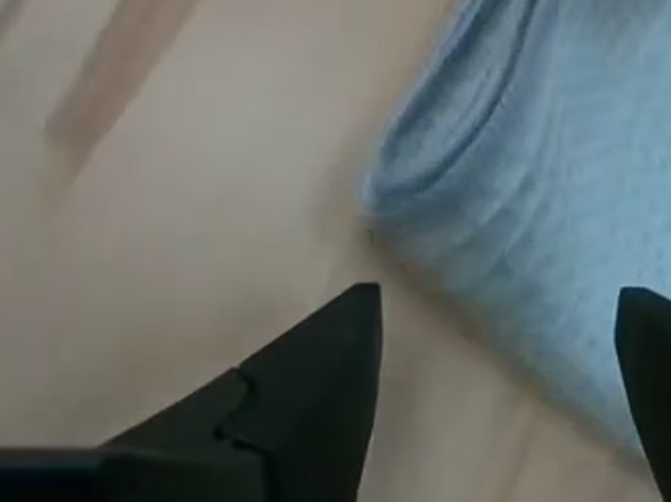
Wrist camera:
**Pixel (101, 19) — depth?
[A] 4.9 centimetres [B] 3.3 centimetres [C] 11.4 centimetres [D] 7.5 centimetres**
C

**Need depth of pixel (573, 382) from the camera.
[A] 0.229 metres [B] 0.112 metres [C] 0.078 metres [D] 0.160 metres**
D

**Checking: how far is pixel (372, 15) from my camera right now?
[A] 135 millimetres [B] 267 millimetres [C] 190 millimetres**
A

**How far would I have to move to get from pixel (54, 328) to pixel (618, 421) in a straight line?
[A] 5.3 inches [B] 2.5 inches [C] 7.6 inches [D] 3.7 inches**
A

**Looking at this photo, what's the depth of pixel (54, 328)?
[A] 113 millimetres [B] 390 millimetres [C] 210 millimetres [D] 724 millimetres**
A

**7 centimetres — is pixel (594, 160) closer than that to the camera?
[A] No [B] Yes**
A

